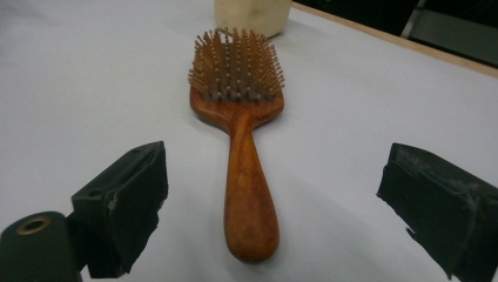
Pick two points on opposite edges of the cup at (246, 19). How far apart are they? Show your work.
True size ≈ 9.6 cm
Opposite edges: (215, 19), (287, 19)
Size in the image = 287 - 215 = 72 px
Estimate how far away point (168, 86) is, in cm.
25.1
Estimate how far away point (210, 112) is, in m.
0.21
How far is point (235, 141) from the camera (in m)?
0.18
